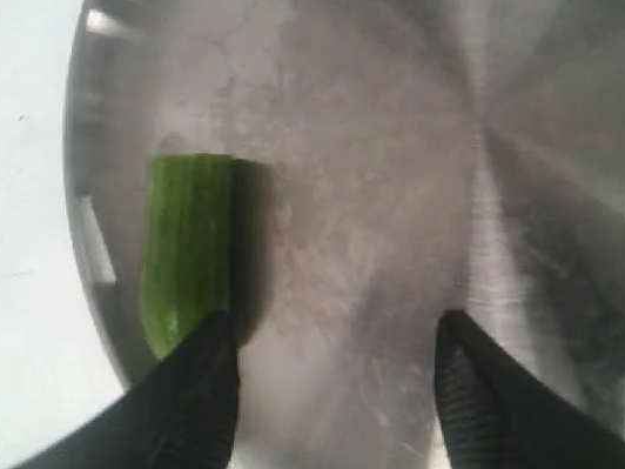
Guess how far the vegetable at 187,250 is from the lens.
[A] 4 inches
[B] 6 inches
B
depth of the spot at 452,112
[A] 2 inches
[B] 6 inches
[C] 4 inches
B
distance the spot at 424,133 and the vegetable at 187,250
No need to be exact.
3 inches.
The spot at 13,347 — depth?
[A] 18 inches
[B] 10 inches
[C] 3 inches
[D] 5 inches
B
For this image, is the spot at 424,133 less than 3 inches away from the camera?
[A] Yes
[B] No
B
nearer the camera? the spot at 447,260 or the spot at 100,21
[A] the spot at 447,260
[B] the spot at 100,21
A
